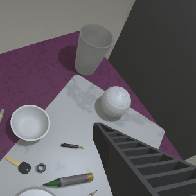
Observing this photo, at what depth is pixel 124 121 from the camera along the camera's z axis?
1.632 feet

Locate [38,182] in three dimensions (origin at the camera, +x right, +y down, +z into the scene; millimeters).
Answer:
(-103, 159, 370)

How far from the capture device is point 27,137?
0.397 metres

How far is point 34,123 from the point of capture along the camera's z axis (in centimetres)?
42.3

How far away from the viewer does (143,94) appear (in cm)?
84.3

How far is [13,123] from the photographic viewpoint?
0.394 meters

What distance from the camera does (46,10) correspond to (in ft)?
5.726

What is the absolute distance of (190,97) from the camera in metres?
0.670

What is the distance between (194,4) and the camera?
52.5 cm

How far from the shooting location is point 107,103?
0.450m
